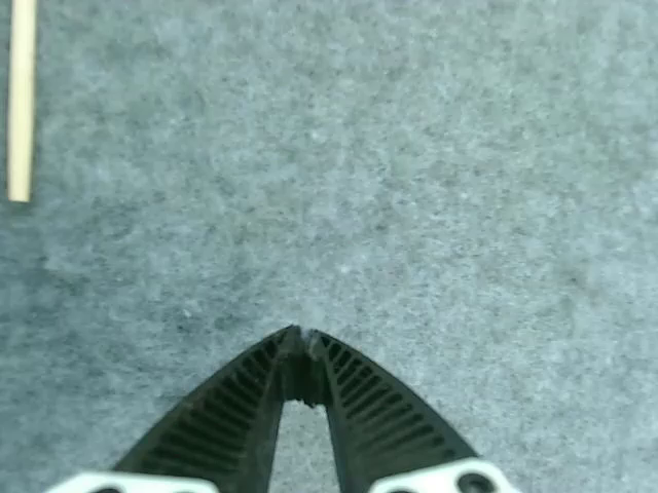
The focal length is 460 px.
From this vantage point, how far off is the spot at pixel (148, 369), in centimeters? 13.2 cm.
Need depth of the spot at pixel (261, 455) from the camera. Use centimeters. 9.3 cm.
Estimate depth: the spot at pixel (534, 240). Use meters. 0.168 m.
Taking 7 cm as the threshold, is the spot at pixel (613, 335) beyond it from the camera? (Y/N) Y.
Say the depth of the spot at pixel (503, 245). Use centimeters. 16.4 cm.
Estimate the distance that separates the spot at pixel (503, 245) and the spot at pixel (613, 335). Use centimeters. 5.5 cm.
